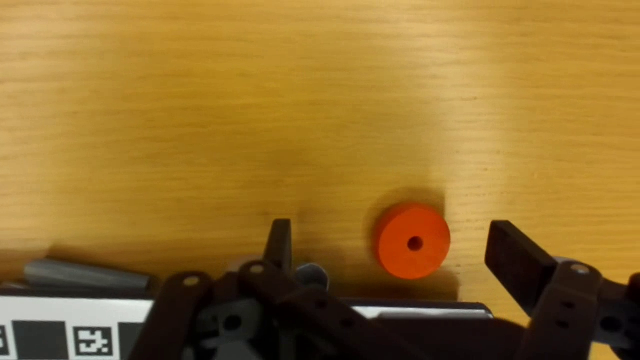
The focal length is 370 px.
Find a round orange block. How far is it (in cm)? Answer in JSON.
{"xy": [412, 234], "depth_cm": 17.1}
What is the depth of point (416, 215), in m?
0.170
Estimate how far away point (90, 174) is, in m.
0.157
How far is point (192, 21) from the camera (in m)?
0.147
